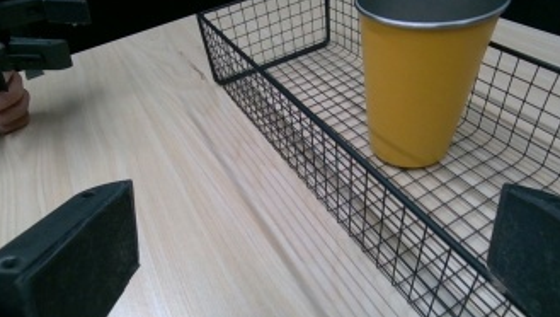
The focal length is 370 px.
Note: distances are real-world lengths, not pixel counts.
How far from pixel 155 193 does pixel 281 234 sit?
0.364 feet

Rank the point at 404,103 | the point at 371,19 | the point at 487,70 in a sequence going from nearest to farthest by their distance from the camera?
1. the point at 371,19
2. the point at 404,103
3. the point at 487,70

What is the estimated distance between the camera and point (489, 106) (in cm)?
31.9

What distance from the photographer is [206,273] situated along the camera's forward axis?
231 mm

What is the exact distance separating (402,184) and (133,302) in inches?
7.62

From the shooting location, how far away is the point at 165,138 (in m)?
0.342

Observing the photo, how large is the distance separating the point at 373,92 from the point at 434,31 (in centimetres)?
6.1

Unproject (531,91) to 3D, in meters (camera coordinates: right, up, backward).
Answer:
(0.222, 0.059, -0.328)

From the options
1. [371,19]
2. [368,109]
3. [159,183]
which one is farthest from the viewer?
[159,183]

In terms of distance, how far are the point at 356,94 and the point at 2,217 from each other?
12.66 inches

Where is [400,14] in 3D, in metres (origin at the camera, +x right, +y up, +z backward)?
(0.084, 0.100, -0.260)

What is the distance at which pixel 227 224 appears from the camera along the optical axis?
0.259m

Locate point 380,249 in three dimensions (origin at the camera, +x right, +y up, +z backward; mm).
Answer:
(62, -57, -229)

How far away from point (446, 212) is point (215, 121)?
215mm

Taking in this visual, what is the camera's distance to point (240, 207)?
0.882 feet

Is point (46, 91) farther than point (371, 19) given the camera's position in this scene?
Yes

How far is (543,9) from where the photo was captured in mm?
1368

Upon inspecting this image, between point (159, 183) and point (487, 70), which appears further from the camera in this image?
point (487, 70)

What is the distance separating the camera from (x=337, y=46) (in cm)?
43.2

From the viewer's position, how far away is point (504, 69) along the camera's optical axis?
1.173 feet

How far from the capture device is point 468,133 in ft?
0.972

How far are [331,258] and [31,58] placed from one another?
28.1cm

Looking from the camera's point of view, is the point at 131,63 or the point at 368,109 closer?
the point at 368,109
